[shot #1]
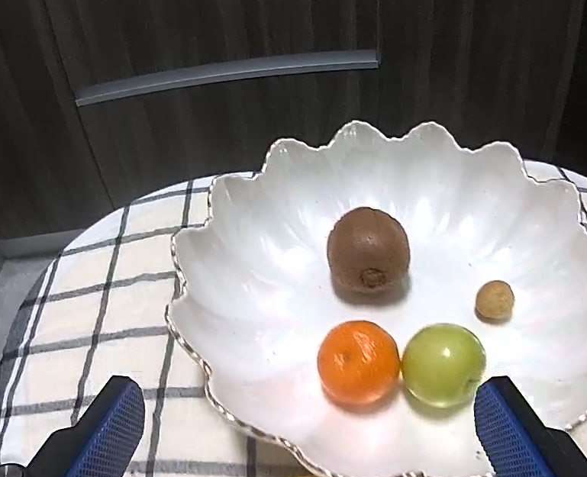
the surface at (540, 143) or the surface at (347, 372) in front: the surface at (347, 372)
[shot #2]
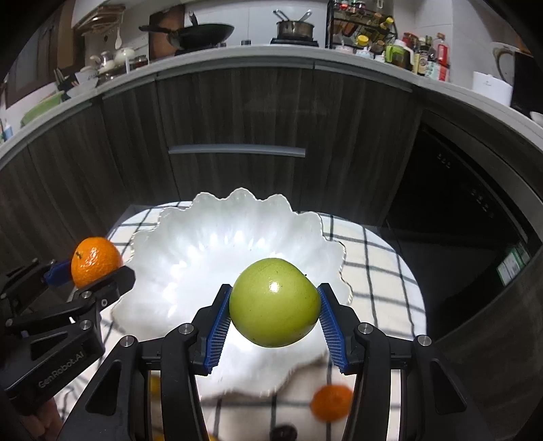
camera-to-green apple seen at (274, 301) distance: 3in
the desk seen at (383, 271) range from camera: 12in
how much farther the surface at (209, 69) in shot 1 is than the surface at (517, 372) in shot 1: 22in
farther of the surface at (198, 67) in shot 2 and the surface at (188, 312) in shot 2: the surface at (198, 67) in shot 2
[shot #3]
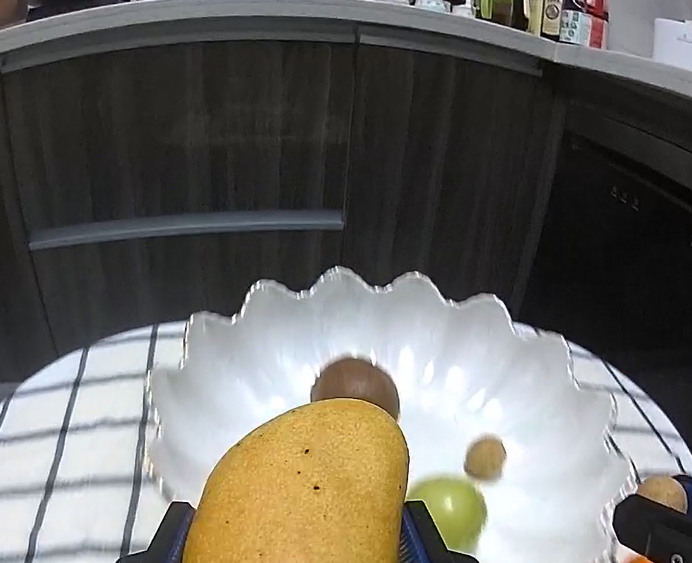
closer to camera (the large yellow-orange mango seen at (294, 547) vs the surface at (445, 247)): the large yellow-orange mango seen at (294, 547)
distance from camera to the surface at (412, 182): 34in
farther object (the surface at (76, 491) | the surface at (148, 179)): the surface at (148, 179)
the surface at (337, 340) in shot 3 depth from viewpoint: 15in
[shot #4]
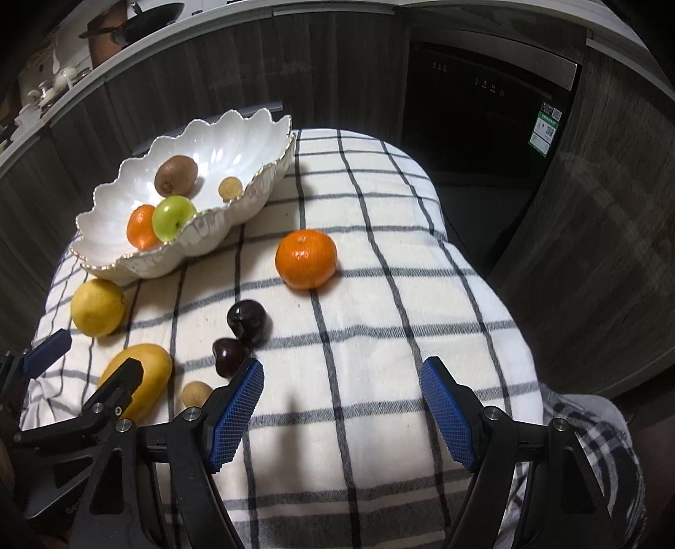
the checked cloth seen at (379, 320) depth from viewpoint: 7in
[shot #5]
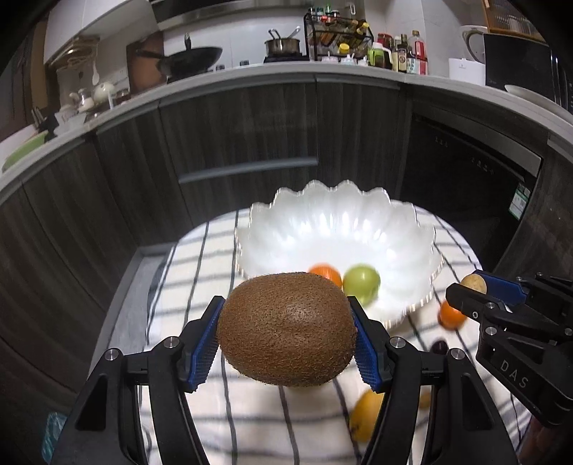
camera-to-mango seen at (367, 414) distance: 6in
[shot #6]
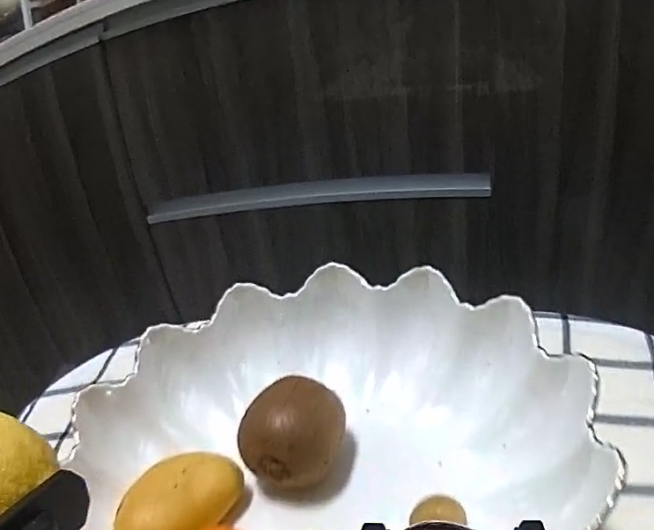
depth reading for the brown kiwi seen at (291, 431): 10in
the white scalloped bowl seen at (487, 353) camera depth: 11in
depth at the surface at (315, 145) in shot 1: 37in
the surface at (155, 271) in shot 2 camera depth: 10in
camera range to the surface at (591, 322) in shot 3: 31in
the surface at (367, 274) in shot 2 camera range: 12in
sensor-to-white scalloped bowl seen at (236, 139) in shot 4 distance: 12in
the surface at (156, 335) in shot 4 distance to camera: 7in
